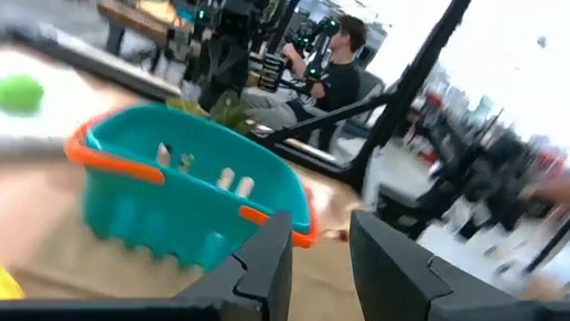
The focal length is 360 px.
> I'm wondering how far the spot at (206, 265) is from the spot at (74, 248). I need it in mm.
112
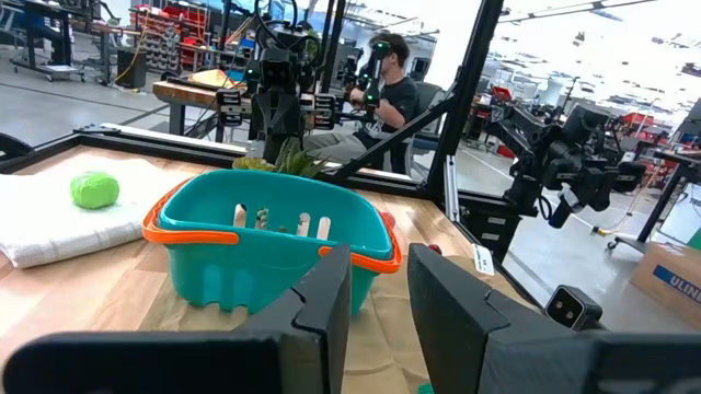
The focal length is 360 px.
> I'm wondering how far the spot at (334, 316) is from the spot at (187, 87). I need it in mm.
2004
